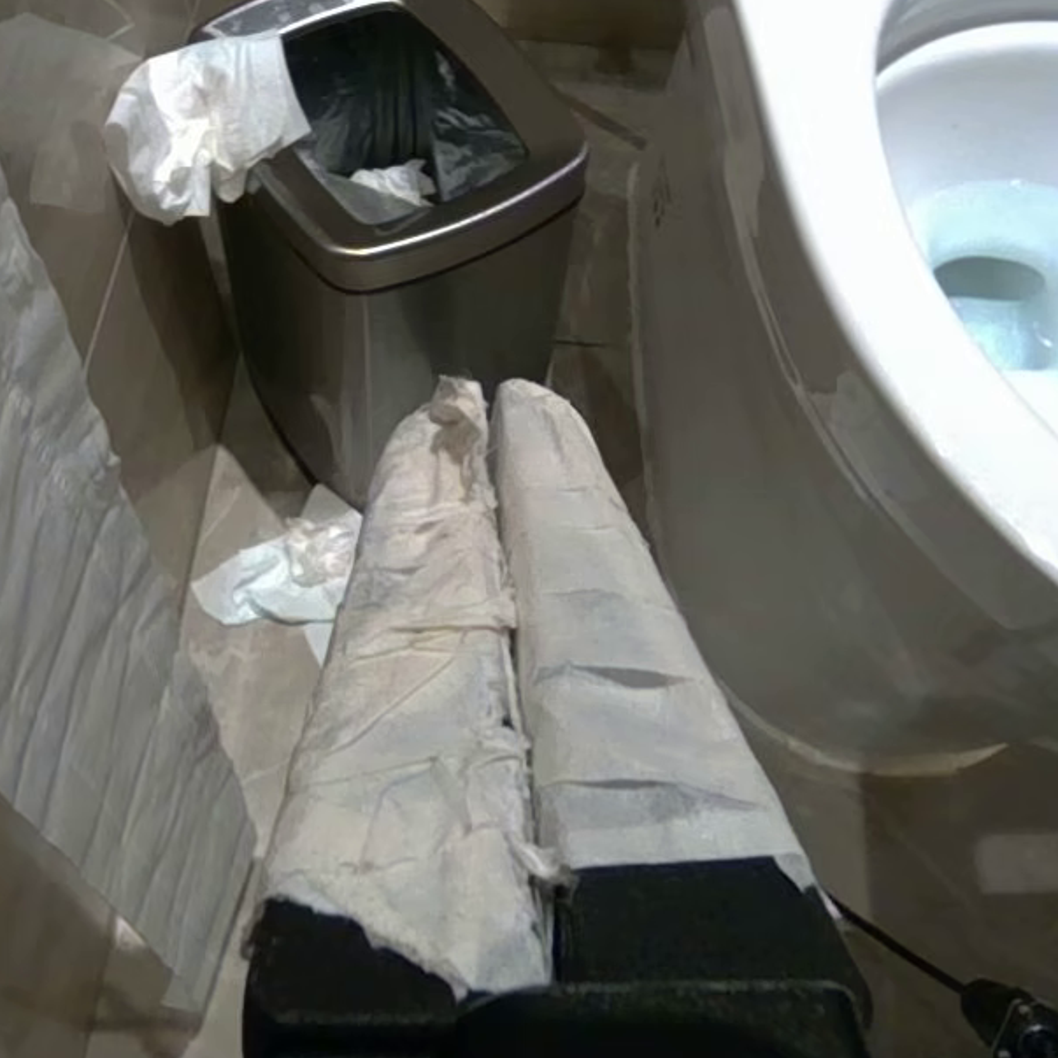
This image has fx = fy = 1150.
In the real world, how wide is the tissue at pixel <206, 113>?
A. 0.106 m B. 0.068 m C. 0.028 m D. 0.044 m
A.
